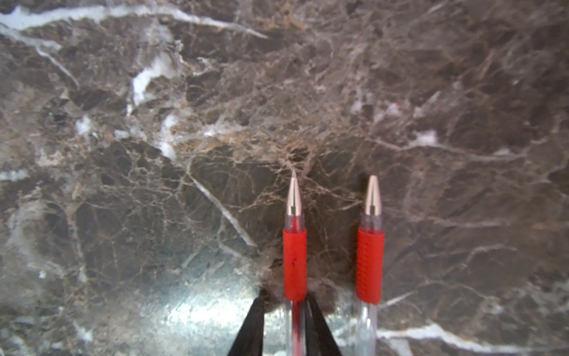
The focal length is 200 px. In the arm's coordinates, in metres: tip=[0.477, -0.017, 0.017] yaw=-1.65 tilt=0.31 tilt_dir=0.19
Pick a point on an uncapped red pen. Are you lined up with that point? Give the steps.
Uncapped red pen: at (294, 262)
Where the gripper would land: (281, 287)
Error right in the picture ≈ 0.007 m
Error up in the picture ≈ 0.018 m
Picture right, in the arm's axes = (cos(yaw), sin(yaw)) = (cos(-1.65), sin(-1.65)) = (-0.079, -0.997)
Picture up, in the arm's axes = (-sin(yaw), cos(yaw)) = (0.997, -0.079)
Move = error right * picture right + error up * picture up = 0.007 * (-0.079, -0.997) + 0.018 * (0.997, -0.079) = (0.017, -0.008) m
New position = tip + move = (0.477, -0.017) + (0.017, -0.008) = (0.494, -0.025) m
Distance to move = sqrt(0.017^2 + (-0.008)^2) = 0.019 m
Lined up (within 0.02 m)? 0.019 < 0.02, so yes
